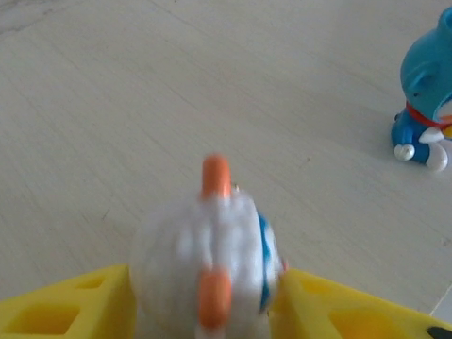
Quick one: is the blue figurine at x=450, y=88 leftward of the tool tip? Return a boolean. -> False
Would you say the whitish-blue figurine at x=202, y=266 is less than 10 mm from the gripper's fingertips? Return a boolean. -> False
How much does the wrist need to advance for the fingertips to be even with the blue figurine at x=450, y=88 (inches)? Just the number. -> 1.1
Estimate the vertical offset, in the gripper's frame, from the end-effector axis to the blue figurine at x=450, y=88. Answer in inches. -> 1.7 up
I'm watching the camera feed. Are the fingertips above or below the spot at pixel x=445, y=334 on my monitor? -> Above
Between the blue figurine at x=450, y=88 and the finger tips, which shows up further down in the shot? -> The finger tips
